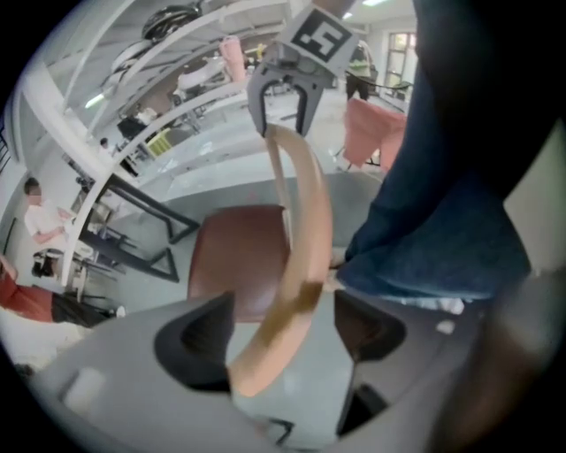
Compute the norm of the vector from the surface at (x=370, y=145) to the surface at (x=263, y=115). Straight line: 1031 mm.
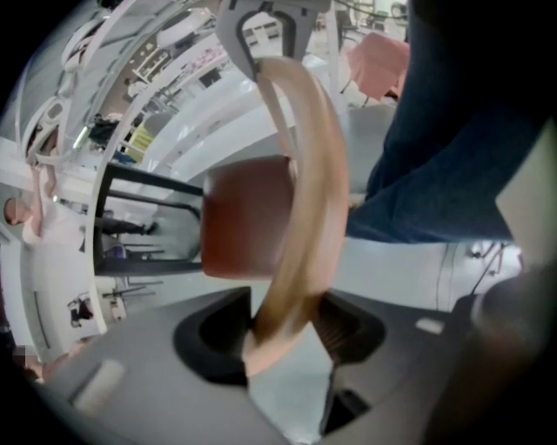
Compute the norm of the vector from the surface at (x=362, y=196) to the surface at (x=352, y=288). Straight line: 515 mm.
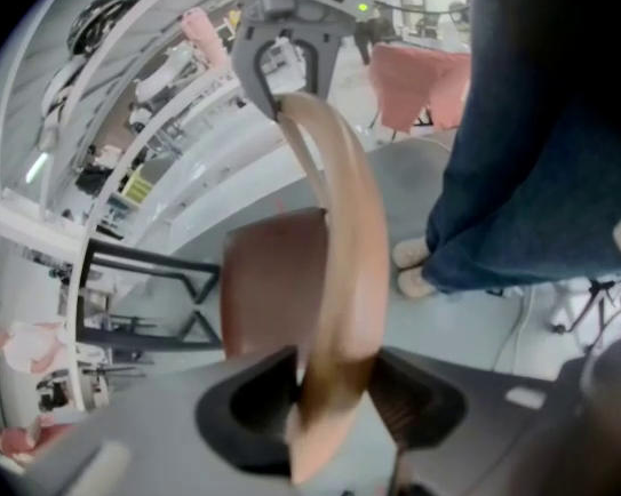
Compute the norm of the vector from the surface at (x=450, y=301) to the surface at (x=212, y=287). Straight line: 1282 mm.
